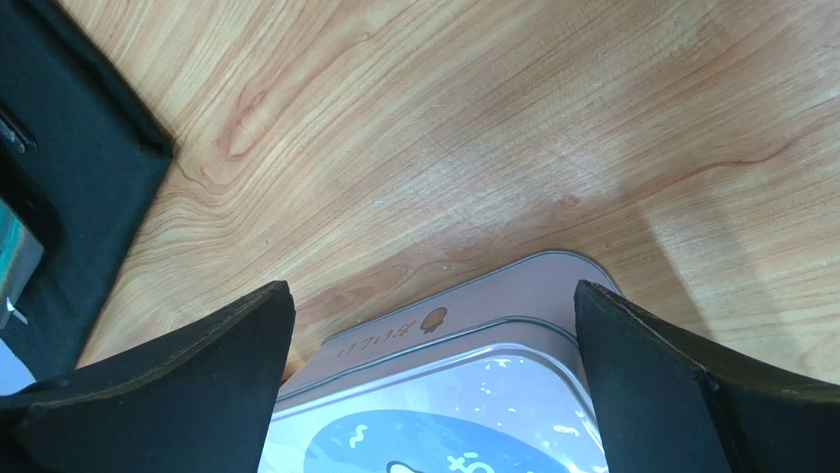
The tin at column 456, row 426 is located 5 centimetres from the end effector's fingertips.
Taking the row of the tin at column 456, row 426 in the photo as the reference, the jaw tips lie above it.
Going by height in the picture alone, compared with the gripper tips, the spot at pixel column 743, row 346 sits lower.
